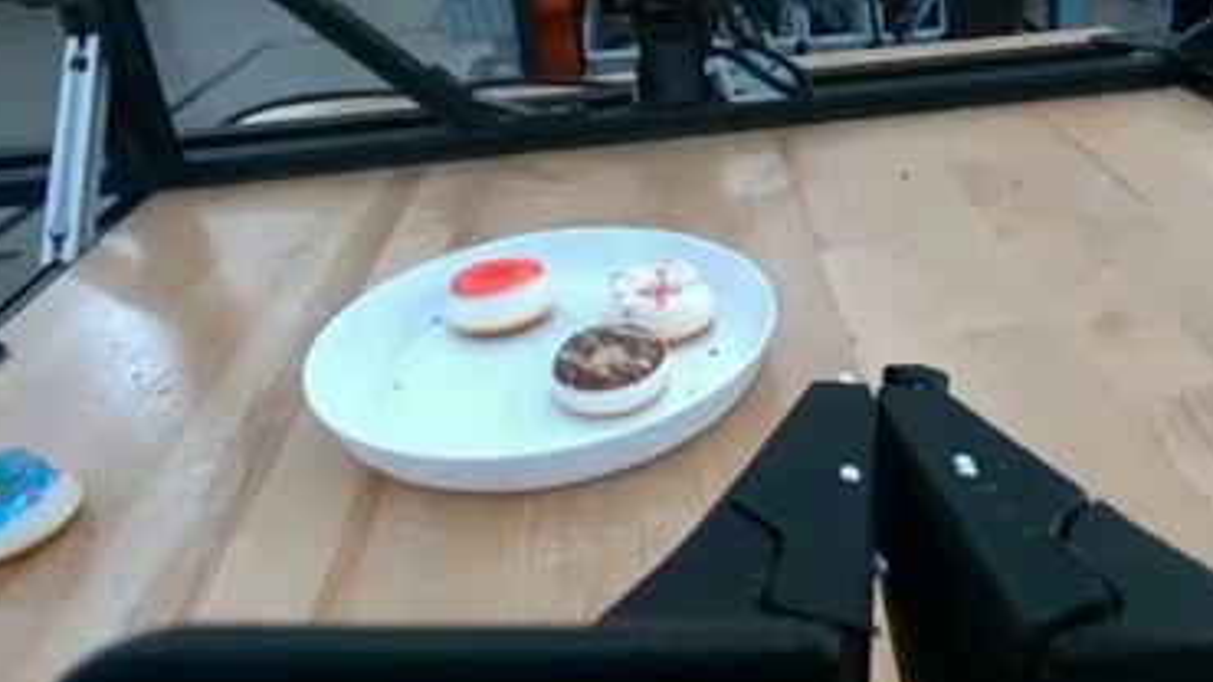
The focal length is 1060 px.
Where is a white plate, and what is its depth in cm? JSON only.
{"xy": [421, 418], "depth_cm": 42.8}
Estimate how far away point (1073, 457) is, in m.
0.378
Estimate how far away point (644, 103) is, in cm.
75.3
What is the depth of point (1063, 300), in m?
0.487
